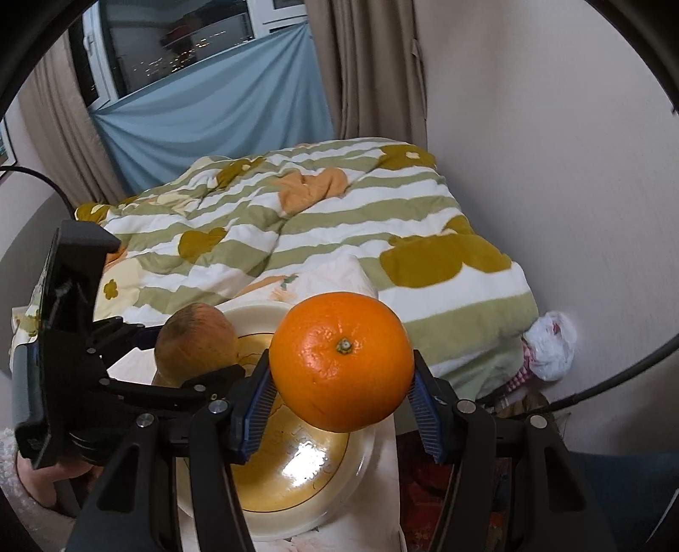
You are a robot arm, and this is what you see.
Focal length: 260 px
Is the distance from the camera to the quilt at (x=340, y=229) smaller than the distance from the camera to the plate at (x=364, y=463)? Write 1 for yes and 0 for no.
=> 0
Estimate how far the glossy round orange at (x=341, y=361) lies from the quilt at (x=340, y=229) in the physical scene. Measure in centimeters.
=> about 56.2 cm
At what distance from the camera does the glossy round orange at (x=341, y=361) appear? Measure in centimeters.
=> about 8.5 cm
Find the distance between the surface at (x=363, y=393) and the camera. Measure in centimeters.
=> about 8.3 cm
